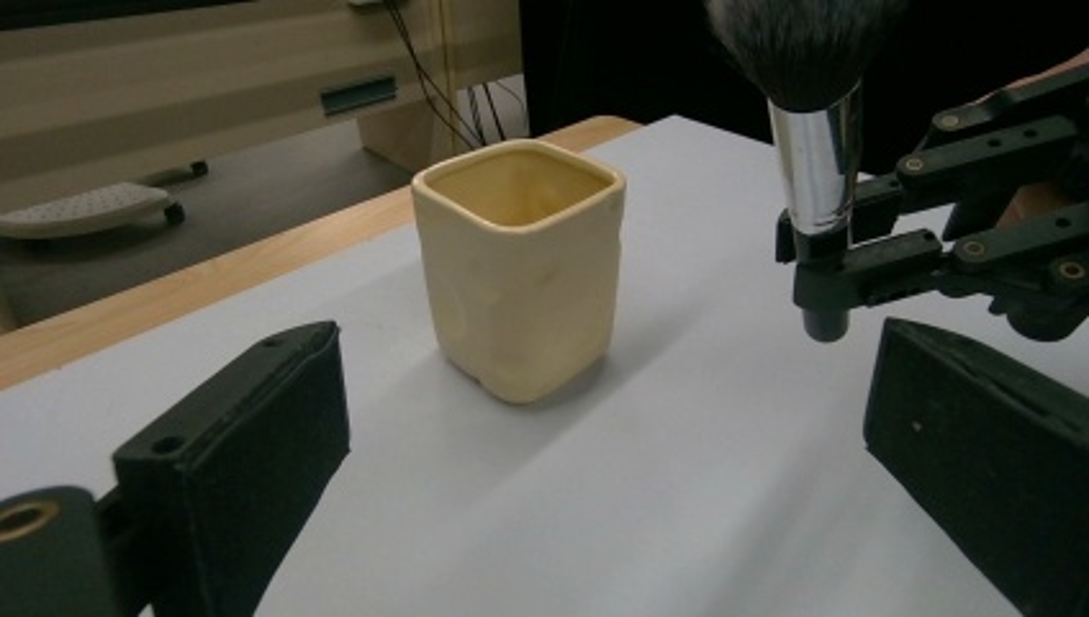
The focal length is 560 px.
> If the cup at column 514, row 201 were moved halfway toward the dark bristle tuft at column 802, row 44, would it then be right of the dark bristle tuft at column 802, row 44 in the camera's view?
no
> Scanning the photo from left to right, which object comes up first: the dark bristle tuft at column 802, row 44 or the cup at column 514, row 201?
the cup
